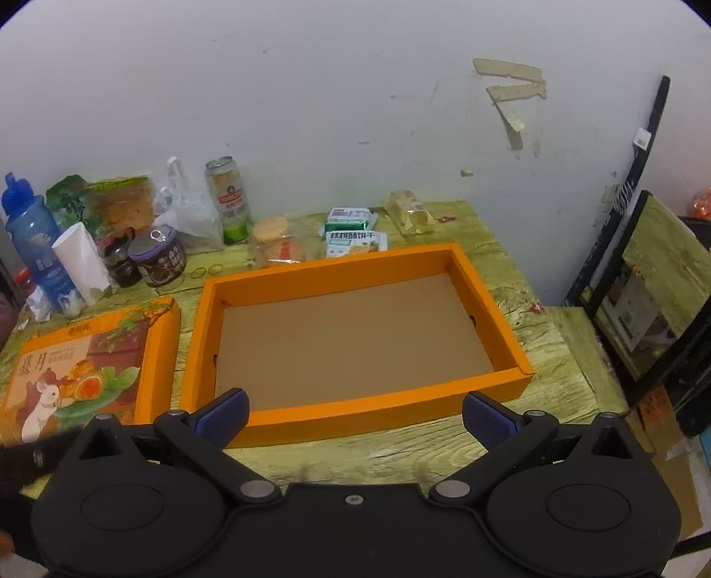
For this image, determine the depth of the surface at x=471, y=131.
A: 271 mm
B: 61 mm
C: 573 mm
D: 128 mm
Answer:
C
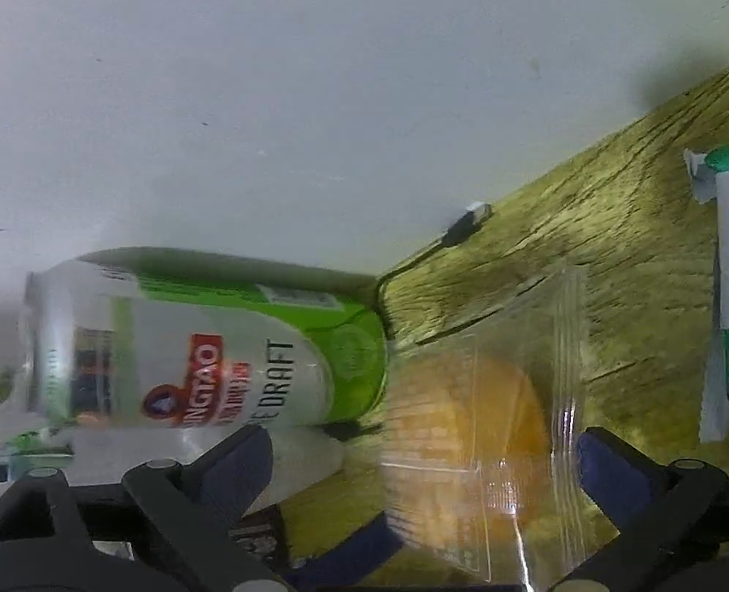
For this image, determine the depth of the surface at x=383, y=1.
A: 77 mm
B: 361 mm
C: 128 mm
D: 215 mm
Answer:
C
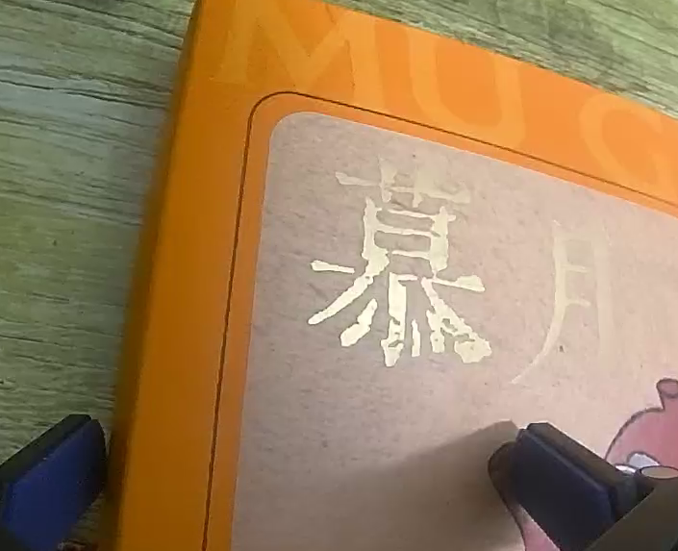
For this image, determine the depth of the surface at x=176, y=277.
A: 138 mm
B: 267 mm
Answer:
A
